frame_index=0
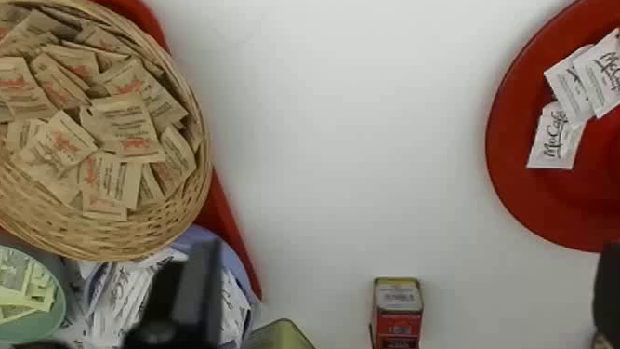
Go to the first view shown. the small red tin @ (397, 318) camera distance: 65.2cm
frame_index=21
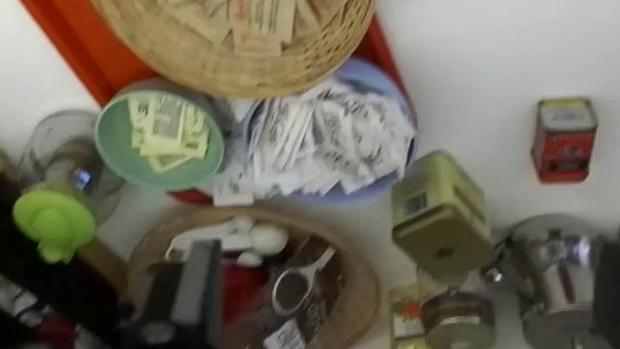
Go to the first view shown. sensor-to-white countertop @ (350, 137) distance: 59.2cm
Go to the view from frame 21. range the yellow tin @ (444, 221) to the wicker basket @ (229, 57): 24.5cm
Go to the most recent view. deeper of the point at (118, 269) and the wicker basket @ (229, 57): the point at (118, 269)
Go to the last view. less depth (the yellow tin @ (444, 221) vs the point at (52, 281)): the yellow tin @ (444, 221)
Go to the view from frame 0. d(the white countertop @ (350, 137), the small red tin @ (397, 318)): 18.7cm
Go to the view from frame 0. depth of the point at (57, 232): 59.0cm
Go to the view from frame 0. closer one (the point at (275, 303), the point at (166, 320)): the point at (166, 320)
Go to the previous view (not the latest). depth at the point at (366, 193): 62.2cm
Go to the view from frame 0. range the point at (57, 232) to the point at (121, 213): 6.4cm
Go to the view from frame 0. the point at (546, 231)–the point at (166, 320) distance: 56.2cm
